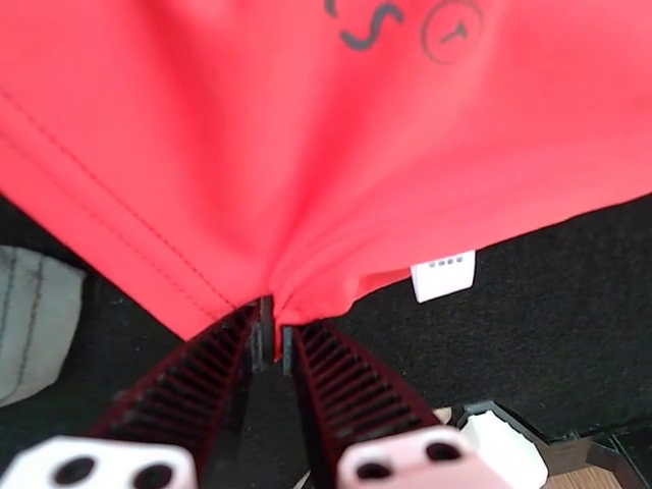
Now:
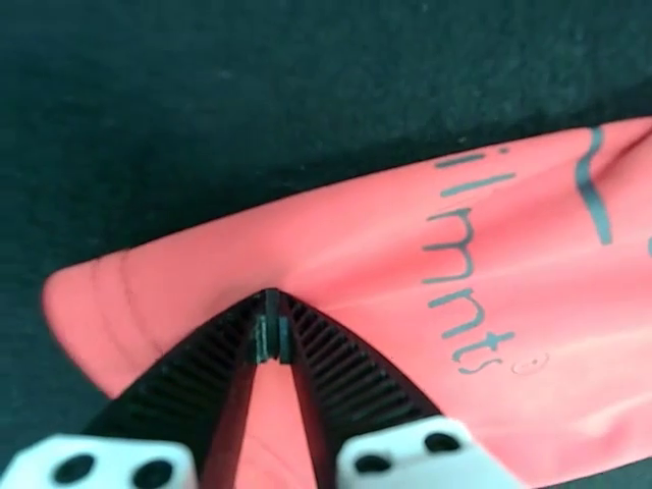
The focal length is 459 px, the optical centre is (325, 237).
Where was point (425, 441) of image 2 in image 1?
on the gripper
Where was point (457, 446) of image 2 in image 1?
on the gripper
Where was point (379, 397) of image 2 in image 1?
on the gripper
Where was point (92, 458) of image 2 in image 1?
on the gripper
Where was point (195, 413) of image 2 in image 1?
on the gripper
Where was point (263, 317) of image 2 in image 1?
moved
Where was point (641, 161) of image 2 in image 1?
out of view
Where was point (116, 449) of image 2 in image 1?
on the gripper
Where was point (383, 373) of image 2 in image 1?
on the gripper
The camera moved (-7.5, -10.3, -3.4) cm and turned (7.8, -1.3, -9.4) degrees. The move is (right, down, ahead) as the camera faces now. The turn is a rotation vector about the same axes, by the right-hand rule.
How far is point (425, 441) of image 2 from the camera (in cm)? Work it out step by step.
Same point in image 1: it moves with the camera, so can't triangulate
Depth ≈ 8.0 cm
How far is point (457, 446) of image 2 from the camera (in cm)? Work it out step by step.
Same point in image 1: it moves with the camera, so can't triangulate
Depth ≈ 8.0 cm
